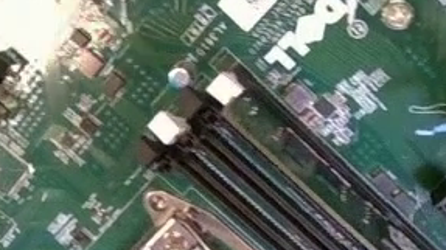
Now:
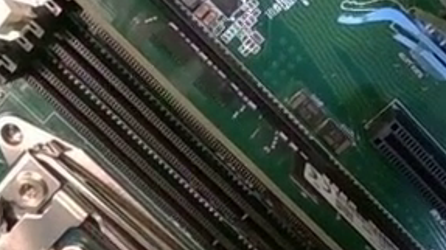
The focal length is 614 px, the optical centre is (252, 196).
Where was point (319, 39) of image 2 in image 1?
[393, 133]
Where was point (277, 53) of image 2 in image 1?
[362, 143]
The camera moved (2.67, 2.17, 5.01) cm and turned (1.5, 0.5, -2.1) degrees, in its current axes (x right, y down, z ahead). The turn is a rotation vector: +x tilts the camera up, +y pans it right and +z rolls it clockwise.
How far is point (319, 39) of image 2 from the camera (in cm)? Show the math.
Same point in image 1: (393, 133)
Lens distortion: small
With the camera's turn undone = (393, 133) rotated by (-1.5, -0.5, 2.1) degrees = (389, 154)
Disparity in y = 154 - 39 = 115 px
Pixels from centre = 154 - 196 = -42 px
Depth = (focal length * move down - pixels from centre * move ahead) / disparity = (614 * 2.17 - (-42) * 5.01) / 115 = (1332.38 - (-210.42)) / 115 = 1542.8 / 115 = 13.4 cm
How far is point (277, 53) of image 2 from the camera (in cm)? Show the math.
Same point in image 1: (362, 143)
Lens distortion: small
With the camera's turn undone = (362, 143) rotated by (-1.5, -0.5, 2.1) degrees = (358, 163)
Disparity in y = 163 - 53 = 110 px
Pixels from centre = 163 - 196 = -33 px
Depth = (focal length * move down - pixels from centre * move ahead) / disparity = (614 * 2.17 - (-33) * 5.01) / 110 = (1332.38 - (-165.33)) / 110 = 1497.71 / 110 = 13.6 cm
